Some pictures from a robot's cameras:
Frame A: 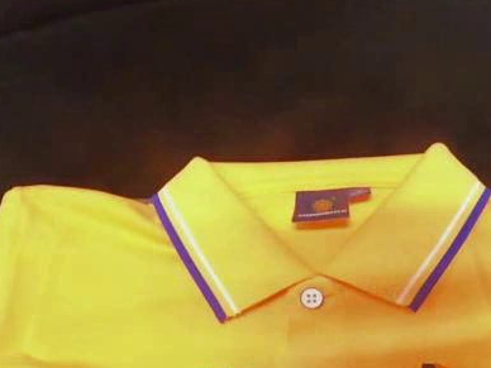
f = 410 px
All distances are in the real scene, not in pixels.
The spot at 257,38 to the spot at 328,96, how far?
0.143 metres
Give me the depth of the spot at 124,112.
0.621 metres
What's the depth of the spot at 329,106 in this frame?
0.585 metres
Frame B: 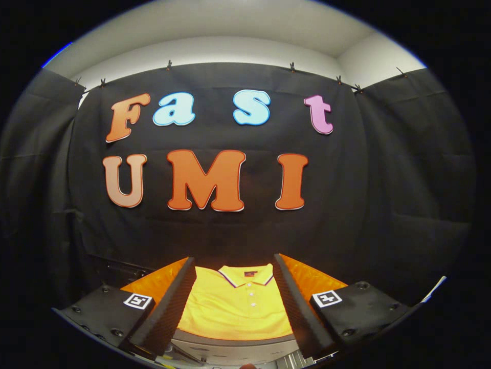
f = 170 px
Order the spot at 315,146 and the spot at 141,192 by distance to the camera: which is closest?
the spot at 141,192
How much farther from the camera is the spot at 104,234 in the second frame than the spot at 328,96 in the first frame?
0.126 metres
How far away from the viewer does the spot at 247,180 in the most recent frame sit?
0.793 metres
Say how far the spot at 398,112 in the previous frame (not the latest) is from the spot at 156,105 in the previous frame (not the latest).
0.367 metres
